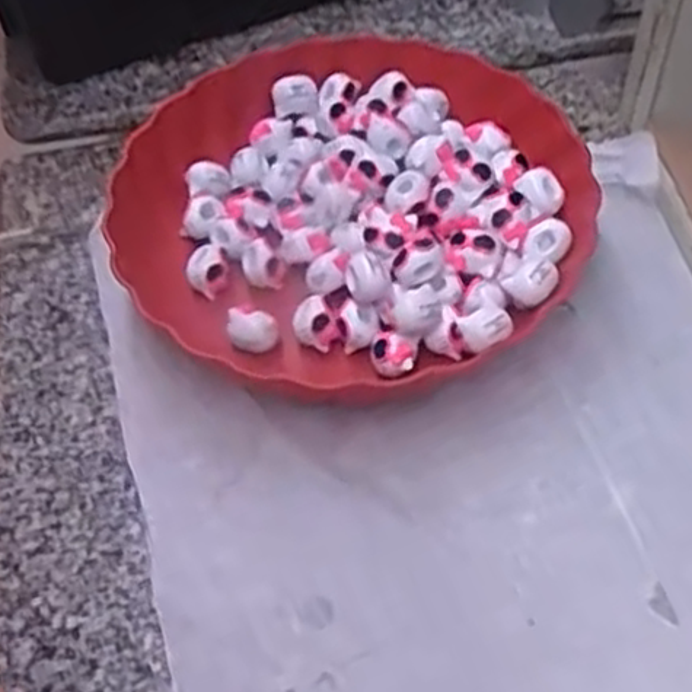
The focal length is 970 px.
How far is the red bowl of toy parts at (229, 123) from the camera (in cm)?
52.2
